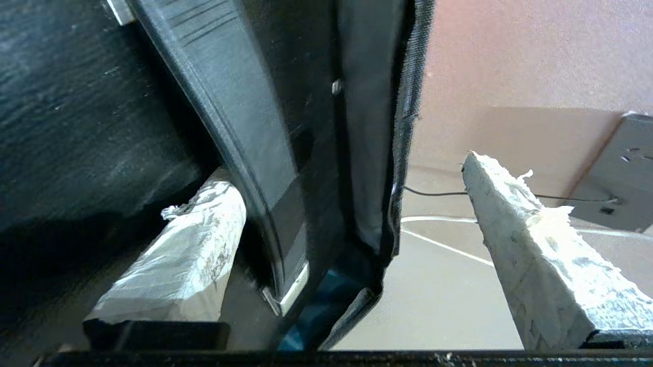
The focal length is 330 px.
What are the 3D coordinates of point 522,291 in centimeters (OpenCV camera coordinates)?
(5.1, 2.9, 8.6)

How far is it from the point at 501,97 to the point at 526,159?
0.296 ft

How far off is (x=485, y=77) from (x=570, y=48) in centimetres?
7.8

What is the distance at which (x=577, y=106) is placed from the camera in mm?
328

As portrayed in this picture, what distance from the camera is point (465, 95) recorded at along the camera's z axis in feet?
1.24

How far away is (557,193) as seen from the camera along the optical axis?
40.2 centimetres

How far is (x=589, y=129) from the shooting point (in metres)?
0.33

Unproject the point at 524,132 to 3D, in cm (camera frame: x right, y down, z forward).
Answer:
(23.0, -6.0, 38.2)

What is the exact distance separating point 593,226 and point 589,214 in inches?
0.74

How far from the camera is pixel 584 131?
0.34 meters

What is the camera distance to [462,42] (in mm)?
331

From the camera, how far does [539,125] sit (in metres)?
0.37

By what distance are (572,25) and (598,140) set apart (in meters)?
0.12

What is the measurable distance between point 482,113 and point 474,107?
0.01m

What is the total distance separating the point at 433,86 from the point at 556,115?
134mm

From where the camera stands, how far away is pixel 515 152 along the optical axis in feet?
1.33

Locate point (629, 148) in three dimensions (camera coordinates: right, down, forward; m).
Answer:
(0.295, -0.034, 0.319)

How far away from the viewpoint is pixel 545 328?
0.08 m
